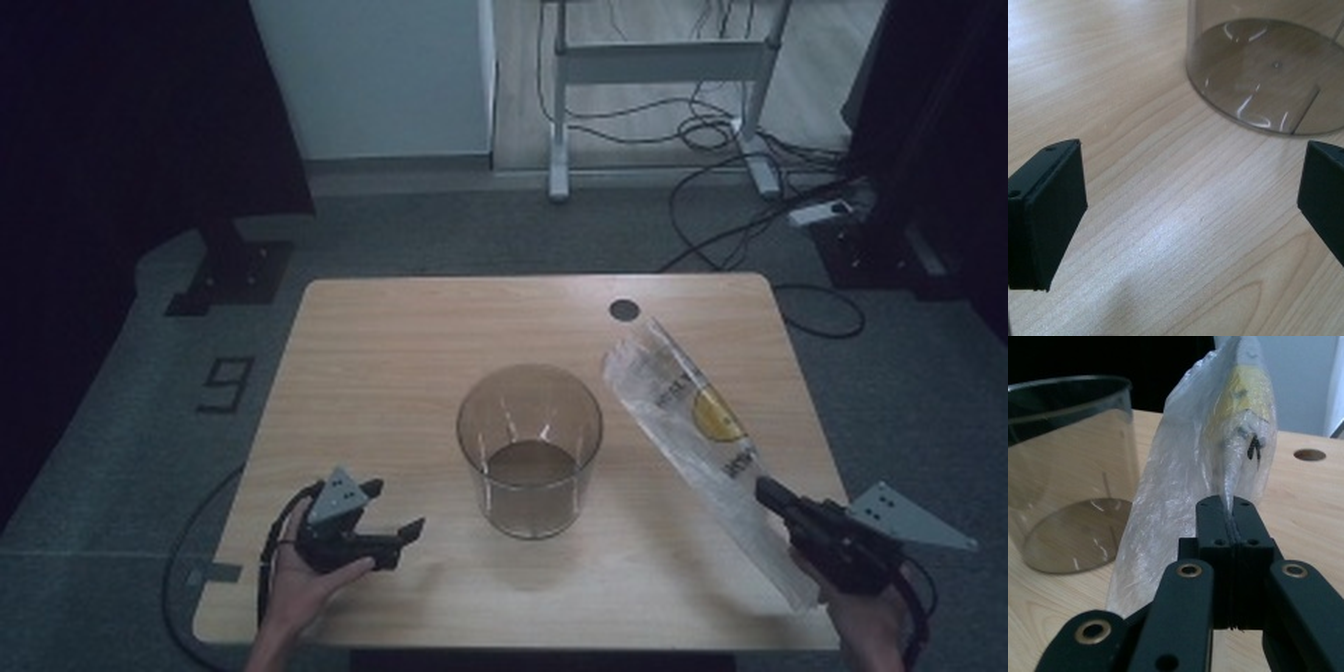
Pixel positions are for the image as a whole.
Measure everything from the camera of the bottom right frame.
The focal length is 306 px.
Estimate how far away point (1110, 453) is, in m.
0.262
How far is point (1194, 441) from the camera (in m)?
0.165
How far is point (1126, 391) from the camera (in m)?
0.268
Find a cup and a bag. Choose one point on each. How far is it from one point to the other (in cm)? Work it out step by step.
Cup: at (1050, 468), depth: about 23.8 cm
Bag: at (1216, 462), depth: about 13.7 cm
Difference in the image plane: about 12.4 cm
Depth difference = 23.8 - 13.7 = 10.1 cm
Straight-line distance = sqrt(difference in the image plane^2 + depth difference^2) = sqrt(12.4^2 + 10.1^2) = 16.0 cm
